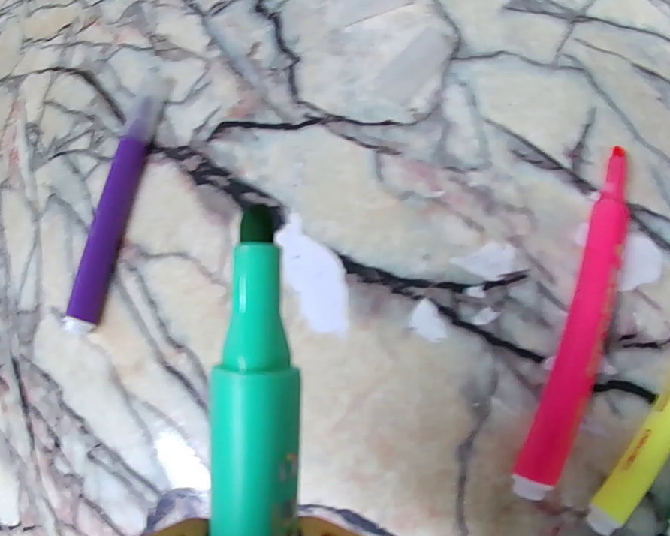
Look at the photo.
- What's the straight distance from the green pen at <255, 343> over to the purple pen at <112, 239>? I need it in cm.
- 17 cm
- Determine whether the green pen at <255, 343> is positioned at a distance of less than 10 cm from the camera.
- Yes
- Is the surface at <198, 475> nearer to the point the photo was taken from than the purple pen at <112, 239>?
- Yes
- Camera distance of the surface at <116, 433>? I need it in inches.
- 8 in
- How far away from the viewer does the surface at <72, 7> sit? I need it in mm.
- 313 mm
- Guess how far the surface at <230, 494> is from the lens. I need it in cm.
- 7 cm
